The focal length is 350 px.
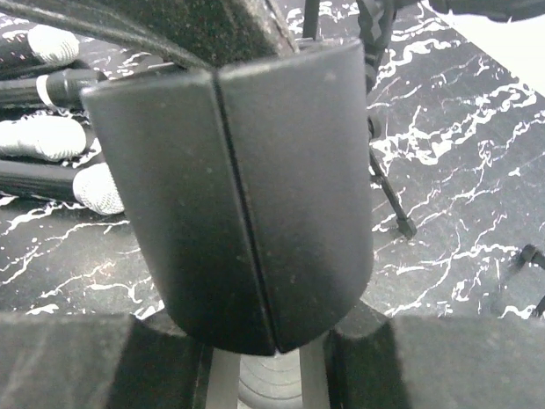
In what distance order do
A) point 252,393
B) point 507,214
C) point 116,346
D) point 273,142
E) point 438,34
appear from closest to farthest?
point 116,346 → point 273,142 → point 252,393 → point 507,214 → point 438,34

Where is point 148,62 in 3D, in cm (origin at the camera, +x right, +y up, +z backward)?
(-16.6, 19.0, -46.2)

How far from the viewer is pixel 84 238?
0.346 metres

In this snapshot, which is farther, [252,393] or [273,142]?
[252,393]

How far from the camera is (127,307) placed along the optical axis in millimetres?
313

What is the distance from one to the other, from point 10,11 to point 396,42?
528 mm

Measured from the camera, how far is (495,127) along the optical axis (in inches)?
16.58

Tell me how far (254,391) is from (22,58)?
1.584ft

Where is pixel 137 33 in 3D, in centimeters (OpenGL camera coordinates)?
(-2.6, 3.2, -6.6)

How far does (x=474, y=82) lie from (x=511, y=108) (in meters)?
0.059

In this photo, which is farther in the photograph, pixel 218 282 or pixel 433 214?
pixel 433 214

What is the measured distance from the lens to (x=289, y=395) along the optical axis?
278mm

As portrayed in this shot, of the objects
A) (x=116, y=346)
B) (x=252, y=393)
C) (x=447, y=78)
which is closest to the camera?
(x=116, y=346)

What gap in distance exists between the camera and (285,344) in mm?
69

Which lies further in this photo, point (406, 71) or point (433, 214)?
point (406, 71)

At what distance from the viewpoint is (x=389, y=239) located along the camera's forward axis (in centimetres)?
34.6

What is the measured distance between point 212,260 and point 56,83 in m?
0.438

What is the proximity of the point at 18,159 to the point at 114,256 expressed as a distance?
6.86 inches

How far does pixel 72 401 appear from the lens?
1.14 inches

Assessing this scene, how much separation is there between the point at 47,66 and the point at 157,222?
1.661 feet

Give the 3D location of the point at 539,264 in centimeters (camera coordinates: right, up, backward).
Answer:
(24.2, -5.4, -30.6)

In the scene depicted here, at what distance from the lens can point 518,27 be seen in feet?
1.476

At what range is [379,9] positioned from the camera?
20.8 cm
